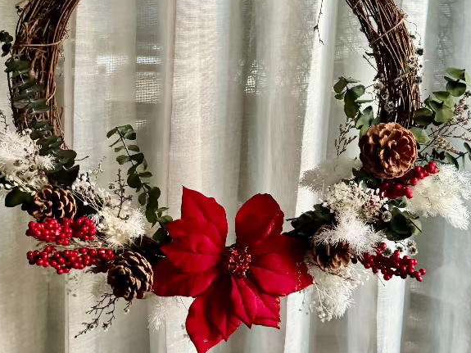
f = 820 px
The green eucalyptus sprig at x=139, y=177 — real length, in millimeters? My estimate is 124 mm.
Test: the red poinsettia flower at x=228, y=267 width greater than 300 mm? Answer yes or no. No
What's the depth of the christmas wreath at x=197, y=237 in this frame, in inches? Approximately 30.9 in.
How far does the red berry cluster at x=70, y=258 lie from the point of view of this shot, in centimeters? Looks like 76.5 cm.
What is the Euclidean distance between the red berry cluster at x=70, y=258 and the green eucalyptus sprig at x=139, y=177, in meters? It's about 0.109 m.
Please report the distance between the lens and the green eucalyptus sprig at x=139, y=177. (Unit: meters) 0.825 m, roughly.
